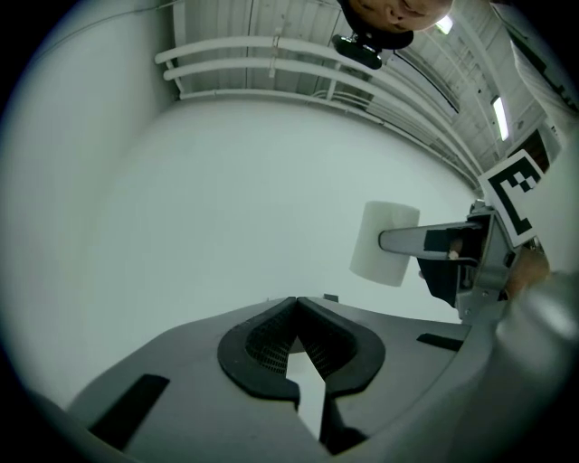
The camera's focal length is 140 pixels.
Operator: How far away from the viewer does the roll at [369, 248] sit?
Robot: 0.160 meters
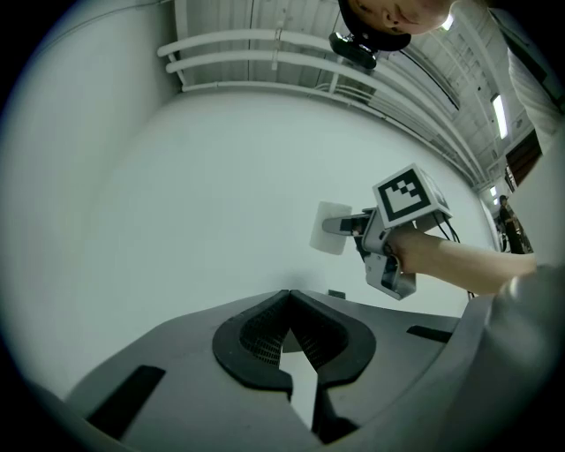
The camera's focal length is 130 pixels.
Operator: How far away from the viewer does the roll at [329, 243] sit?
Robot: 0.256 meters
